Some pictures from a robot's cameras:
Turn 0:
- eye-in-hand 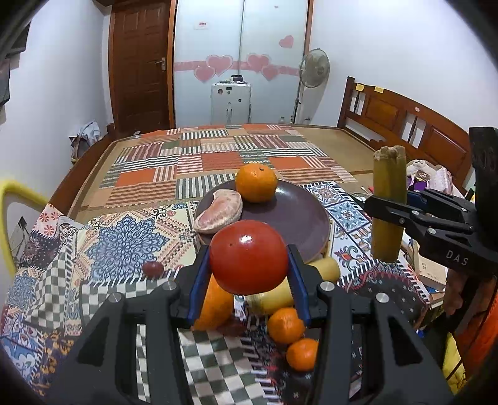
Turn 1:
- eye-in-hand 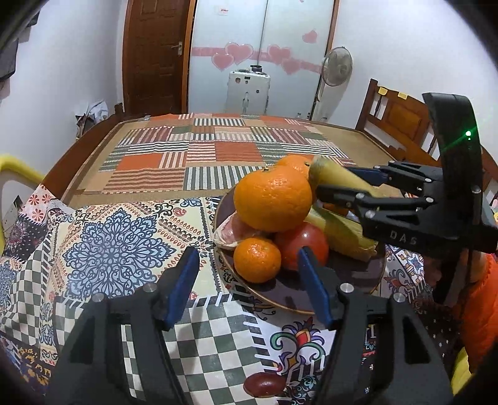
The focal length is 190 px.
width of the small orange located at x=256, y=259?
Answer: About 3.5 centimeters.
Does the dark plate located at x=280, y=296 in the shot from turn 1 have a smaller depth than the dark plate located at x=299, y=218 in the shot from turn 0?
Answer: Yes.
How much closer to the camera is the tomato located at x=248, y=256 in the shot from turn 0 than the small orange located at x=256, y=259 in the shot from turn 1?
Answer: 3.7 centimeters.
